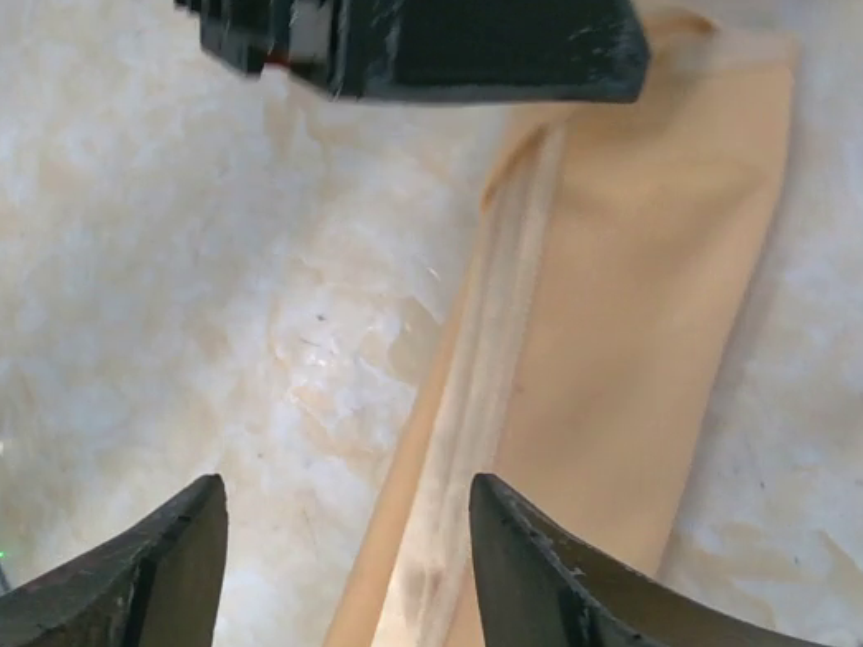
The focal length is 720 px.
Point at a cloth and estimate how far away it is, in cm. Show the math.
Location: (631, 195)
Endpoints: (437, 356), (694, 448)
Size in pixels = √((694 − 437)² + (448 − 356)²) = 273 px
Real size ≈ 8.8 cm
Depth = focal length × real size ÷ size in pixels = 720 × 8.8 ÷ 273 = 23.2 cm
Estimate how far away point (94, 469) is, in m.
0.328
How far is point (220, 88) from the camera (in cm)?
30.4
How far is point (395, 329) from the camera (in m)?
0.265
